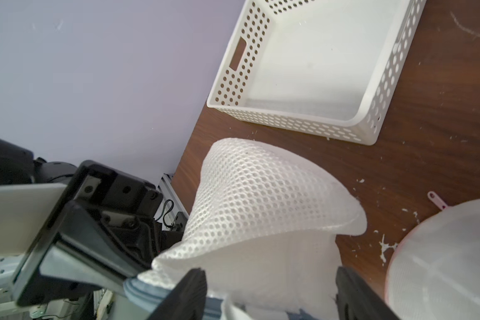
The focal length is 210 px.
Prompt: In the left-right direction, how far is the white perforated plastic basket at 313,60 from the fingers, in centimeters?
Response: right: 9.0

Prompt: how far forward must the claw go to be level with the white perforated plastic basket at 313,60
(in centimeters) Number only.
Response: 35.3

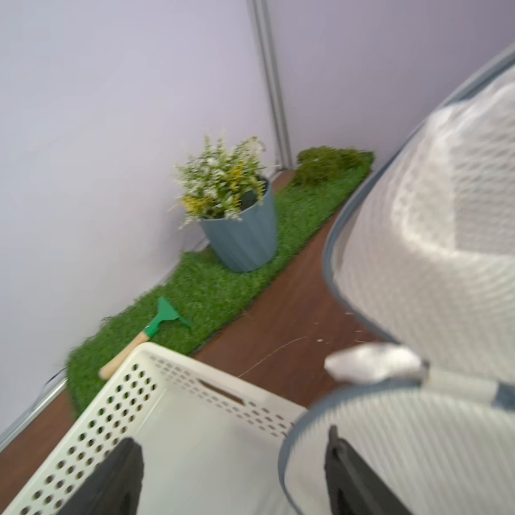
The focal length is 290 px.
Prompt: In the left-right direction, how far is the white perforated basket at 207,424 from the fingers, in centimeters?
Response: left: 2.6

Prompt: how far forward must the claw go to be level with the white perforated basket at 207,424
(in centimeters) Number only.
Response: 17.6

